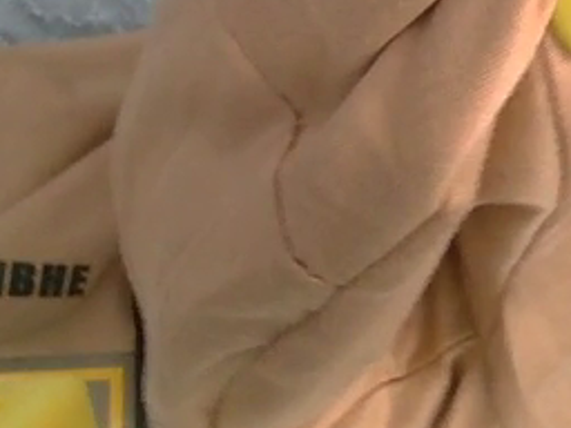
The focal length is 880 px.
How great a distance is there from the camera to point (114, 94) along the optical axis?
242 mm

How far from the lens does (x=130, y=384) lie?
0.718 ft

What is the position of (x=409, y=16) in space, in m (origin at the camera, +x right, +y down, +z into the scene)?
(0.015, -0.025, 0.107)

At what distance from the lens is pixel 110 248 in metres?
0.215

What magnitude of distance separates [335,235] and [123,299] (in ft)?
0.348

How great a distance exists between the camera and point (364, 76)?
0.376 ft

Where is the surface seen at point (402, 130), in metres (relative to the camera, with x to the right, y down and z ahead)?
(0.015, -0.011, 0.110)

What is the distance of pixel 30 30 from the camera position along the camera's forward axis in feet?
0.930

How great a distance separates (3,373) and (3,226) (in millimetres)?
33

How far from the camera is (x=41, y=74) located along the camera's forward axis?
0.766 feet

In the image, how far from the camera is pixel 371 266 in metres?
0.124

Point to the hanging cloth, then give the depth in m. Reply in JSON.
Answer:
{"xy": [389, 230], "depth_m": 0.116}

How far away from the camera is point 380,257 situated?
0.122 metres
